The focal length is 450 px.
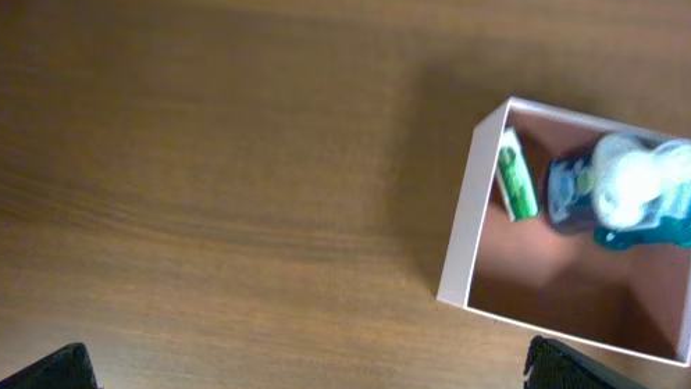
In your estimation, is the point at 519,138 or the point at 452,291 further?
the point at 519,138

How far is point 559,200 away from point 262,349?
0.332 meters

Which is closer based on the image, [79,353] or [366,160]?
[79,353]

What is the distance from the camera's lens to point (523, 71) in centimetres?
51.3

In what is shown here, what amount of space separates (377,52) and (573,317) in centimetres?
35.1

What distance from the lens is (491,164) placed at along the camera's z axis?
0.401m

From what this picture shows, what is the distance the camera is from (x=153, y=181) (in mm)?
484

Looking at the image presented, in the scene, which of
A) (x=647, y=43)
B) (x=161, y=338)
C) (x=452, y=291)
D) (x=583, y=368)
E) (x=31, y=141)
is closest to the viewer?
(x=583, y=368)

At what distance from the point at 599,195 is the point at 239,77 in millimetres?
376

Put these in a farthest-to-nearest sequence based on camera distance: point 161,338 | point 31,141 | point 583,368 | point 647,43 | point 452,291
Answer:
point 647,43, point 31,141, point 161,338, point 452,291, point 583,368

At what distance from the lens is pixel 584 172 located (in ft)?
1.334

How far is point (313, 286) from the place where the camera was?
1.544 feet

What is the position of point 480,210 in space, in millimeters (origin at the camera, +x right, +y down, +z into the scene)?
(116, 14, 399)

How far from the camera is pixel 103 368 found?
1.480 ft

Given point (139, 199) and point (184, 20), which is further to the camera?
point (184, 20)

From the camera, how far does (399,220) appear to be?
48.4cm

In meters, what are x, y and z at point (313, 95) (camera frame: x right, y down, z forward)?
(-0.036, -0.110, 0.504)

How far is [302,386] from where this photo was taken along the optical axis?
454mm

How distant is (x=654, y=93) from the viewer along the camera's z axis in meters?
0.511

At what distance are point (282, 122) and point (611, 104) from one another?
35.9 centimetres

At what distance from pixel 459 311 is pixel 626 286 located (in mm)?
175

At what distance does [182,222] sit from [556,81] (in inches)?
17.24

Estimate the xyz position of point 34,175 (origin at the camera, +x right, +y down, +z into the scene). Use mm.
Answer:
(-348, -21, 481)
